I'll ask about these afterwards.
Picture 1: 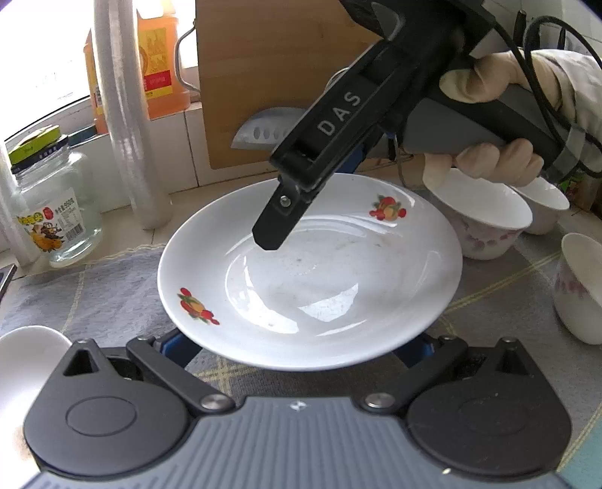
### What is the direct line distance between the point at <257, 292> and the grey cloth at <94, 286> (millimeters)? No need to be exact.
~179mm

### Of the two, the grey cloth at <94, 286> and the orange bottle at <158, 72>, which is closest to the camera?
the grey cloth

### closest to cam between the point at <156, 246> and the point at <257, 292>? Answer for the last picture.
the point at <257, 292>

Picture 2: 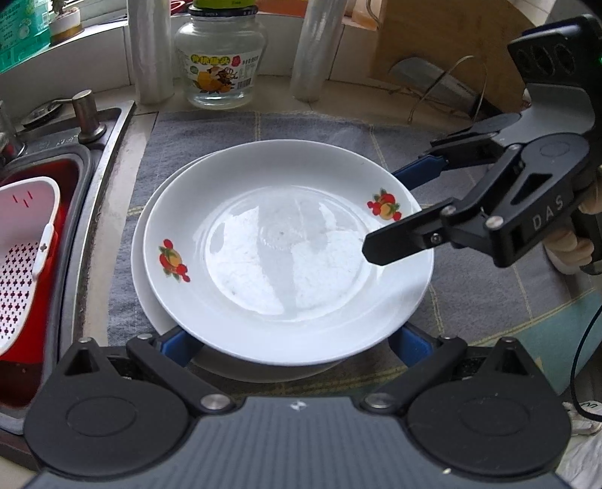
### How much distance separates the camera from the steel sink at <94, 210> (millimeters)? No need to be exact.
~209mm

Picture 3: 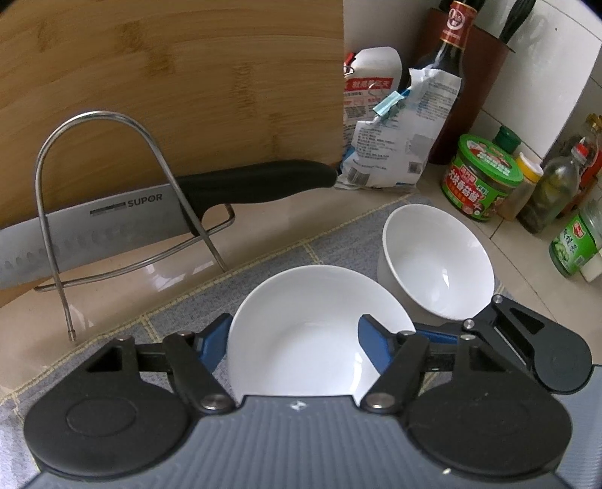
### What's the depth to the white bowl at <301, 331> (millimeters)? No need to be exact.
~168mm

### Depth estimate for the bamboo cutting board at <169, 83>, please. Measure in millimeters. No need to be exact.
~134mm

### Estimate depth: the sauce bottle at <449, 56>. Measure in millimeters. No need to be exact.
~230mm

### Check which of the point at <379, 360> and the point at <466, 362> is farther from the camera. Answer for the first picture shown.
the point at <379, 360>

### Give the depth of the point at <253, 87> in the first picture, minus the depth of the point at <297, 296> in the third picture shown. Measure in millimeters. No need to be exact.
84mm

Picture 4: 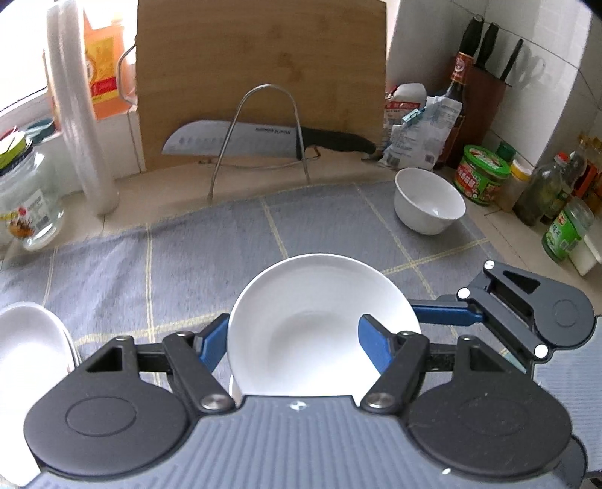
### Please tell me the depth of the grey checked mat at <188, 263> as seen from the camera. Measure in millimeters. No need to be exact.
~298mm

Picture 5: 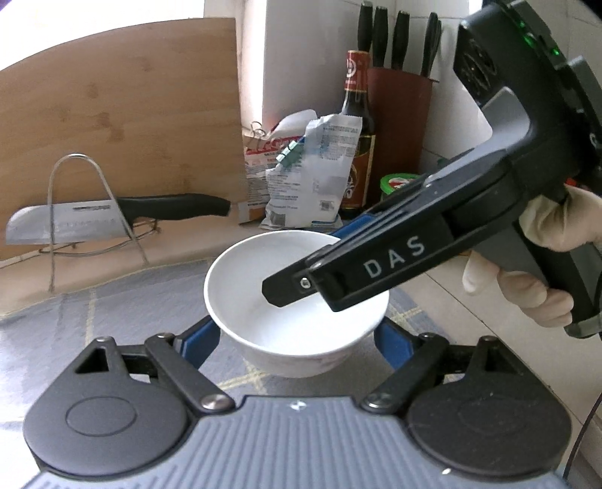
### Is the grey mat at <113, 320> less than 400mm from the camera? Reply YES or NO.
YES

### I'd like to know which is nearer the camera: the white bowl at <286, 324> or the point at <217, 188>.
the white bowl at <286, 324>

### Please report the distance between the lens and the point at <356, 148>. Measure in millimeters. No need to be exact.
~356mm

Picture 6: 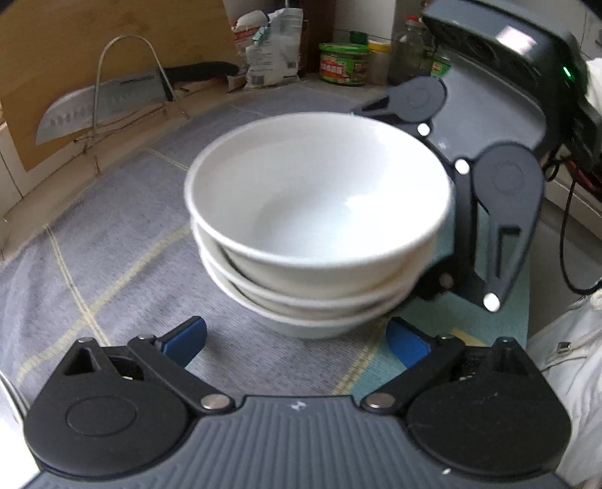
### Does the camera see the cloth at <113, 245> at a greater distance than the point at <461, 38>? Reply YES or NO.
YES

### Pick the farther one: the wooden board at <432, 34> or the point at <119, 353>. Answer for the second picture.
the wooden board at <432, 34>

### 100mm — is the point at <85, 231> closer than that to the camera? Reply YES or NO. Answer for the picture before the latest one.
NO

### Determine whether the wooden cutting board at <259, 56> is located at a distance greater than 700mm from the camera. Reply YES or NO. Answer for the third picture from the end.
NO

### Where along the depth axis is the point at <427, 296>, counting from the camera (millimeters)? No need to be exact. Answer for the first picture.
~125mm

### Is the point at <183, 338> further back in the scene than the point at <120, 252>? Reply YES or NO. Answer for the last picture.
NO

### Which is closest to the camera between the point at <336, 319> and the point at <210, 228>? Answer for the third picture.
the point at <336, 319>

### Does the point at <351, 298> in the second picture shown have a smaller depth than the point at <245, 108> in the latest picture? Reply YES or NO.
YES

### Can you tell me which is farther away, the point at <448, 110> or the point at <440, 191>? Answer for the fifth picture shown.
the point at <448, 110>

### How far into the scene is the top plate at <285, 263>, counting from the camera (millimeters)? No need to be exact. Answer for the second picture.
~182mm

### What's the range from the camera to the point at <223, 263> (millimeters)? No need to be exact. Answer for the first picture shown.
~186mm

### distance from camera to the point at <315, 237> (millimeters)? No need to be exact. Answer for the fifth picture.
~208mm

